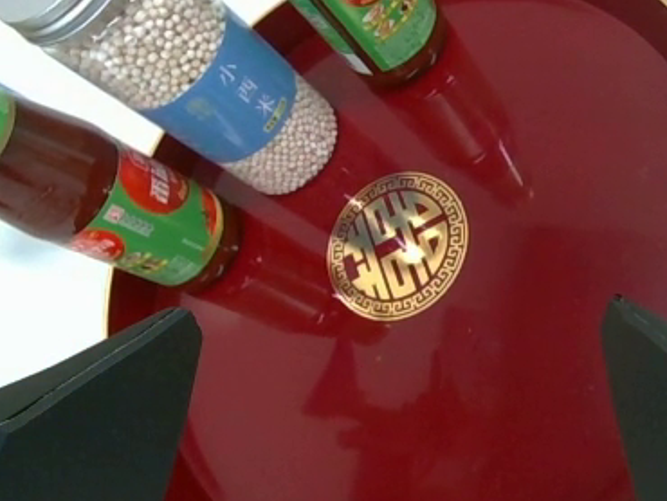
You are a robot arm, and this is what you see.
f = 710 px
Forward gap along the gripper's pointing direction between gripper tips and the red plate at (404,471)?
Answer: 1.1 inches
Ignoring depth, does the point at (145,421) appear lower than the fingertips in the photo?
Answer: yes
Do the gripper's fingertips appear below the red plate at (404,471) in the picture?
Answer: no
